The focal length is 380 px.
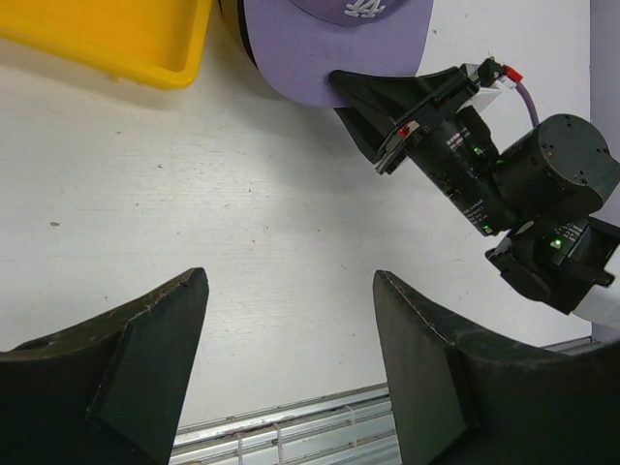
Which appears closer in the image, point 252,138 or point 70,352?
point 70,352

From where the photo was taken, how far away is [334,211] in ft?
1.523

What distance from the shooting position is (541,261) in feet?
1.038

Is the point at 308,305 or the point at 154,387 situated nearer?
the point at 154,387

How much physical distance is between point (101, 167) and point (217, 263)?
0.145m

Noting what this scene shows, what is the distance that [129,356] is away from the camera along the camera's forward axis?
0.085 metres

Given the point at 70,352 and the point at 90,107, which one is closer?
the point at 70,352

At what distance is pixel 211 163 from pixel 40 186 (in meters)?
0.156

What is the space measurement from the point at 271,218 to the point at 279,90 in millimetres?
140

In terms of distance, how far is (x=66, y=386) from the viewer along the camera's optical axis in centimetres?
6.3

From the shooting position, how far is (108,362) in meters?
0.077

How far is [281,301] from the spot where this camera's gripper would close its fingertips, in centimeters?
29.2

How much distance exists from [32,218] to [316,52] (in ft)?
0.952

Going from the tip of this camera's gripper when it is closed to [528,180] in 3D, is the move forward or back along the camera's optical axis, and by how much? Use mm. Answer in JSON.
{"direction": "forward", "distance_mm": 137}

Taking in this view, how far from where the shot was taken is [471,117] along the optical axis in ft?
1.091

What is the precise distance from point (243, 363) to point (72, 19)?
37.4cm

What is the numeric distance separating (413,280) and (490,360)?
0.474 m

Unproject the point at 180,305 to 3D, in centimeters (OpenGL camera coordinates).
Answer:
(-3.8, -2.2, -12.0)

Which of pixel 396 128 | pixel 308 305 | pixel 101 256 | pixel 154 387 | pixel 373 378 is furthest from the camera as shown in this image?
pixel 373 378

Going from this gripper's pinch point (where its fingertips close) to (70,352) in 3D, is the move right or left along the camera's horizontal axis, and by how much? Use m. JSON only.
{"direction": "left", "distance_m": 0.037}

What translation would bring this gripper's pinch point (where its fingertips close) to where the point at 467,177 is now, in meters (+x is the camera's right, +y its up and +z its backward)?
(0.149, 0.068, -0.180)

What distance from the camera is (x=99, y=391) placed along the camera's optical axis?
7.3cm

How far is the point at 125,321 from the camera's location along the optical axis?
0.092 m

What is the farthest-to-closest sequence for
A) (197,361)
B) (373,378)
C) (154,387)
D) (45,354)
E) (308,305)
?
(373,378) > (308,305) > (197,361) > (154,387) > (45,354)

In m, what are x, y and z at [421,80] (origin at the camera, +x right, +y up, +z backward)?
(0.108, 0.140, -0.342)

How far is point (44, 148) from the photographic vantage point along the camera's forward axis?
335 mm

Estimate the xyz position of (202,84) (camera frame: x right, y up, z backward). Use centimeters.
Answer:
(-10.4, 15.8, -39.5)
